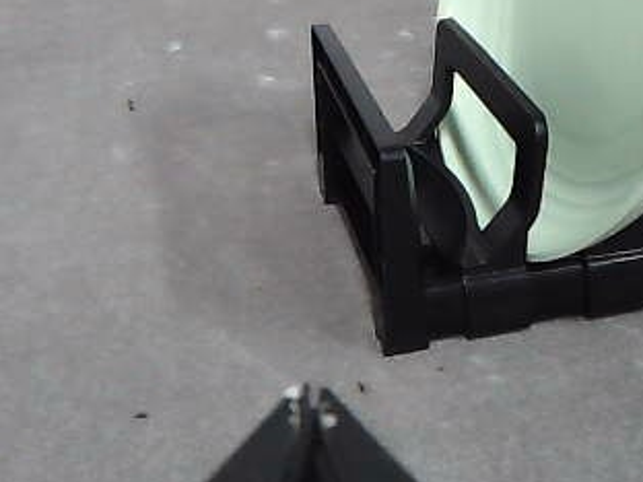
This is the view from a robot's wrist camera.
Input: Give the depth of point [295, 312] relative to the camera. Measure in cm.
Output: Point [295, 312] sits about 33.9 cm away.
Input: How far is point [223, 141] from point [481, 382] in cm?
Output: About 20.2 cm.
Input: Which is nearer to us in this shot, point [407, 161] or point [42, 33]?
Output: Point [407, 161] is closer to the camera.
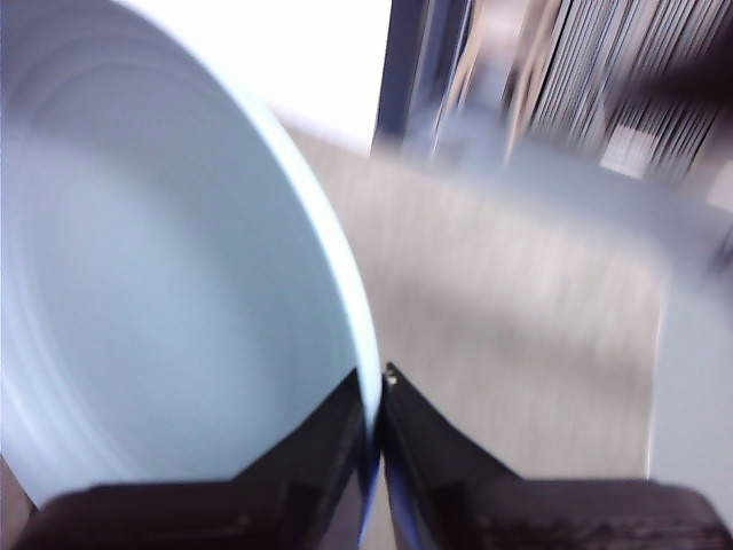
Input: Give the depth of point [527, 441] relative to the camera. Measure in cm.
Output: Point [527, 441] sits about 49.9 cm away.
Input: How far is point [110, 117] from point [527, 441] in cm?
Output: About 45.8 cm.
Input: Which is nearer to us in this shot, point [357, 329] or point [110, 117]?
Output: Point [357, 329] is closer to the camera.
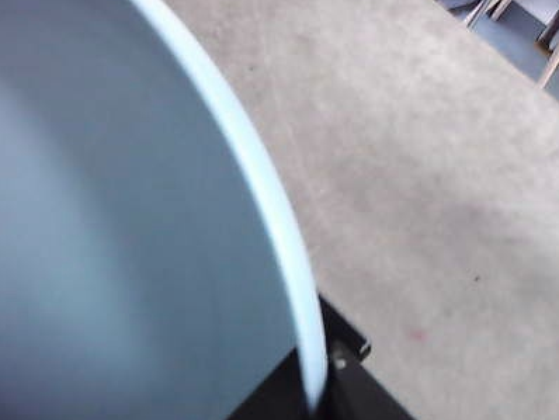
Input: Give the depth of point [65, 235] relative to the camera. Measure in cm.
Output: Point [65, 235] sits about 16.8 cm away.
Input: How far is point [9, 6] from point [65, 235] in cm?
Output: About 5.5 cm.
Input: Which is nearer to us in this shot, point [9, 6] or point [516, 173]?
Output: Point [9, 6] is closer to the camera.
